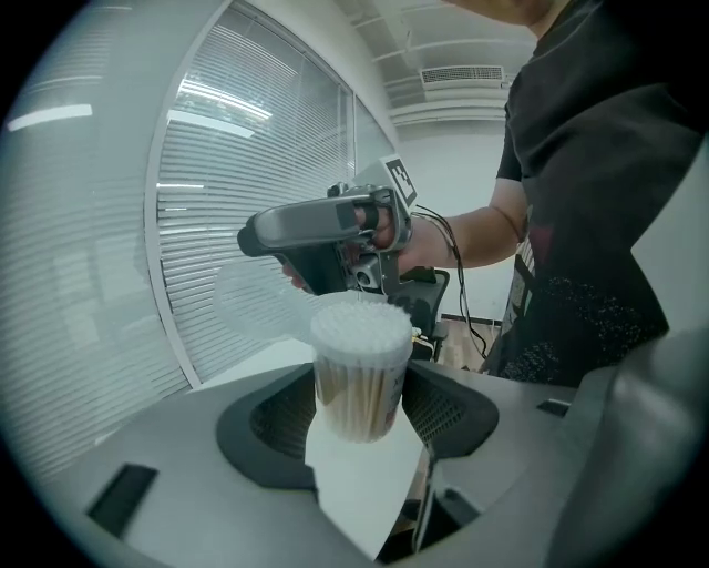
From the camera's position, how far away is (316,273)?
0.539 ft

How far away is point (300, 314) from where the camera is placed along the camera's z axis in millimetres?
765

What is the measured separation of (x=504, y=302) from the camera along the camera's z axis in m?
1.791

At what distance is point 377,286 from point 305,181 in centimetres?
74.8

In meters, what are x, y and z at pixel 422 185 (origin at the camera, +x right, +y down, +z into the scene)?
(0.844, -1.226, 1.841)

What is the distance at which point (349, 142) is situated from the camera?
936 mm

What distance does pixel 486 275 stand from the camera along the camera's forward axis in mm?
1842

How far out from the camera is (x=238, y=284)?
50.0cm

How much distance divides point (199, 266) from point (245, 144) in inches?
17.44

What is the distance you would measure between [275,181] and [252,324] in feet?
1.827

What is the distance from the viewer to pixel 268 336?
1.994 feet

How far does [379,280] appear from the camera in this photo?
0.576 ft

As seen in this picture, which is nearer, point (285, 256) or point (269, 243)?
point (269, 243)

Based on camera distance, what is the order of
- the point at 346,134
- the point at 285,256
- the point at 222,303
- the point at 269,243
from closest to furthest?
the point at 269,243, the point at 285,256, the point at 222,303, the point at 346,134

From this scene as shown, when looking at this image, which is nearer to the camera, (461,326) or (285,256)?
(285,256)

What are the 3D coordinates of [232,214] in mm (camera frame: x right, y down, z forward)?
(-398, -223, 447)

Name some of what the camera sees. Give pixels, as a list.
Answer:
- swab tub (358,377)

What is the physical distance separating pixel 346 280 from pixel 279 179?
643 mm
